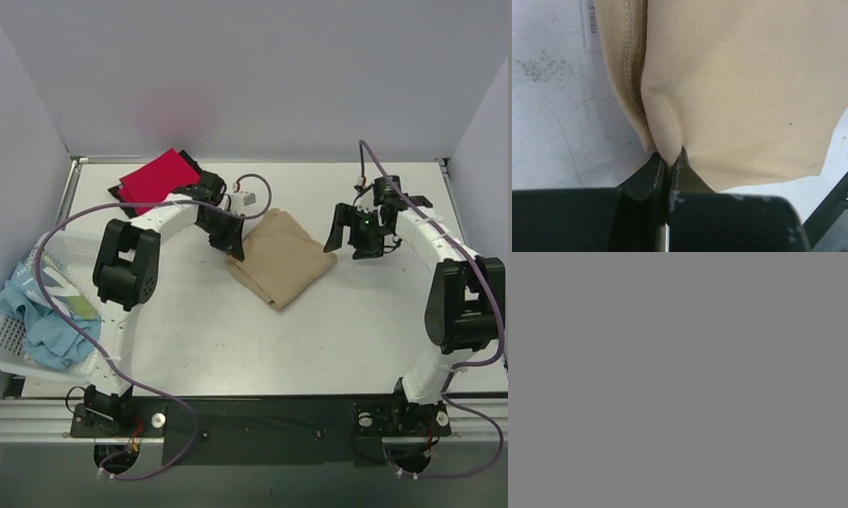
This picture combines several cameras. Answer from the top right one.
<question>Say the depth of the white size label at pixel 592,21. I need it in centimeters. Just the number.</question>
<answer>10.7</answer>
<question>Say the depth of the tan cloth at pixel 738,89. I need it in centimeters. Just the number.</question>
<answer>15.0</answer>
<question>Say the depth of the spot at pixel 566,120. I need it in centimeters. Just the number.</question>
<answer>11.9</answer>
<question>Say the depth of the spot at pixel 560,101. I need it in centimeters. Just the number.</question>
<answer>11.4</answer>
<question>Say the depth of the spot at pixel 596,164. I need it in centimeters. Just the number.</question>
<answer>13.8</answer>
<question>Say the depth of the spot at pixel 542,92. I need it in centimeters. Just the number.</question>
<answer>10.8</answer>
